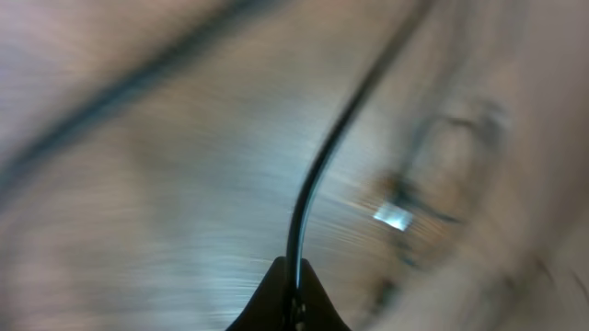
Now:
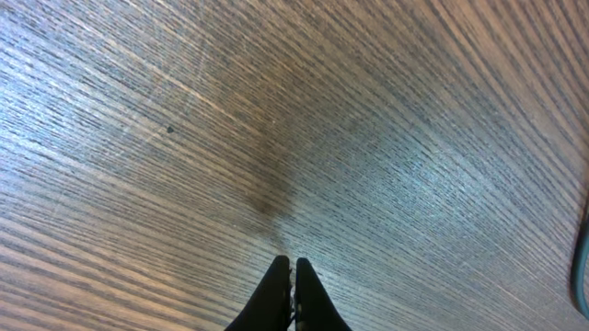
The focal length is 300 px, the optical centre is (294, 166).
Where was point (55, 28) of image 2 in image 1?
out of view
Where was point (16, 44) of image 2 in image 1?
out of view
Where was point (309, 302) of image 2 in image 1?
on the gripper
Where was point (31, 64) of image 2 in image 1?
out of view
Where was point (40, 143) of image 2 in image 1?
out of view
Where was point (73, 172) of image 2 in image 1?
out of view
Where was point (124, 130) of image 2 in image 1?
out of view
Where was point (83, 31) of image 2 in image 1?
out of view
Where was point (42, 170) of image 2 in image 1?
out of view
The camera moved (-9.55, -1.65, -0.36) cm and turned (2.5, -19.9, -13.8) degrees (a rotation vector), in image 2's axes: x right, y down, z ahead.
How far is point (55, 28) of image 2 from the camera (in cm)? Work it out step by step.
In image 1: out of view, so can't triangulate
Depth by eye ≈ 6.8 cm
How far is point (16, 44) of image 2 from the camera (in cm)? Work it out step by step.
In image 1: out of view, so can't triangulate
Depth by eye ≈ 6.9 cm
